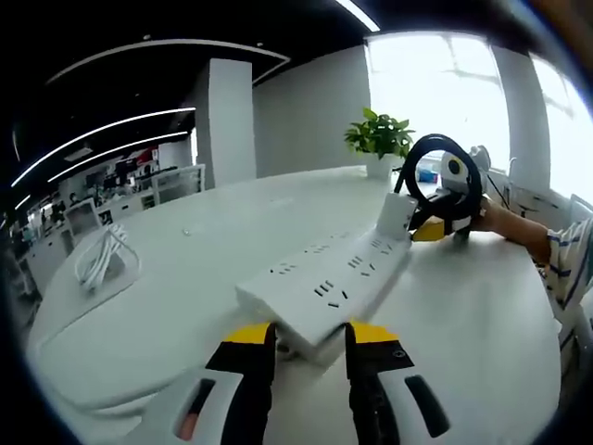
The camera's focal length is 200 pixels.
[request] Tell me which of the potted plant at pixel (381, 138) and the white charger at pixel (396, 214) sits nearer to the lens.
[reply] the white charger
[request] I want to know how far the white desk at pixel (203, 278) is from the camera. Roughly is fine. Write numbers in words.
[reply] eight inches
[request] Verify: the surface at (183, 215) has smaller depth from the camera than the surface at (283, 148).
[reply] yes
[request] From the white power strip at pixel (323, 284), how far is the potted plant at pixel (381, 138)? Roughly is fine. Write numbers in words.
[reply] thirty-four inches
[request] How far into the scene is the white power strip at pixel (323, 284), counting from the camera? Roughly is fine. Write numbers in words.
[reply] five inches
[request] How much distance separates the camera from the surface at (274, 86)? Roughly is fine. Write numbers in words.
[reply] one hundred eight inches
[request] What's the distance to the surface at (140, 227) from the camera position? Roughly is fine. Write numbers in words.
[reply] sixteen inches
